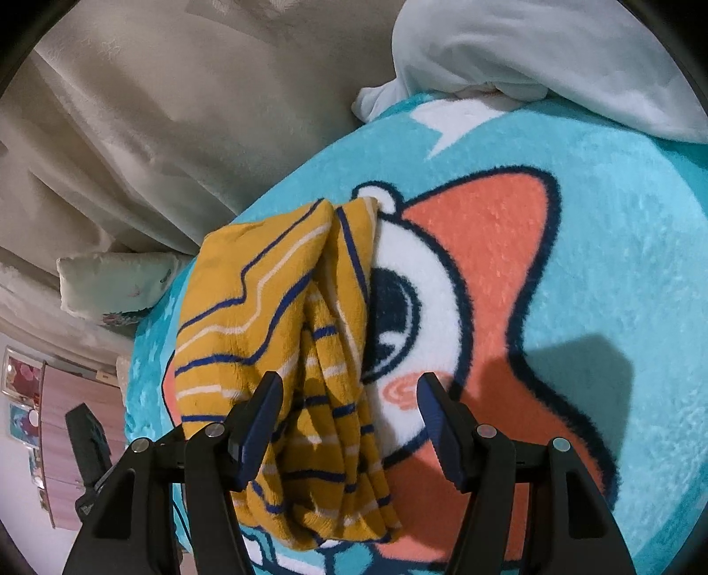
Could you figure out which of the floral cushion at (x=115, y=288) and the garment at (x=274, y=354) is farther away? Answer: the floral cushion
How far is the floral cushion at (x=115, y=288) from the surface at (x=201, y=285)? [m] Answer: 0.357 m
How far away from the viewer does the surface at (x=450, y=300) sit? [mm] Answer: 145 mm
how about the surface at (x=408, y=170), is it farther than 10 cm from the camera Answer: yes
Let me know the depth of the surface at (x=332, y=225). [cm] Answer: 17.9 cm
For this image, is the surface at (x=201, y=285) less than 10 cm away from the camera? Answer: no
